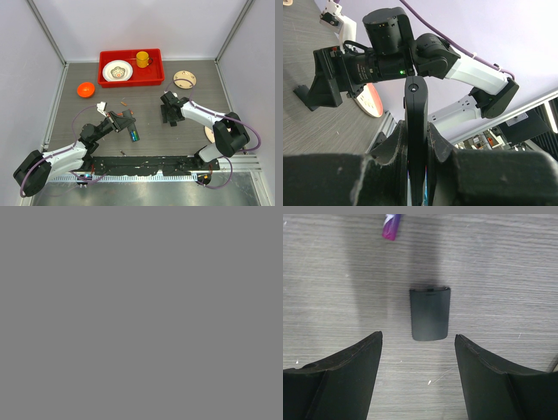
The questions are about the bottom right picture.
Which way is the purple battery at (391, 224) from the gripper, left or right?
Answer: Left
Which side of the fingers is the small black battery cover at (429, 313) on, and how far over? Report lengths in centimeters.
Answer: Right: 1.1 cm
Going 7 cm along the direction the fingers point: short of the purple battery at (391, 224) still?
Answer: No
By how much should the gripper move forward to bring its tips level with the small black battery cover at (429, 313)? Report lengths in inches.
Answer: 1.1 in
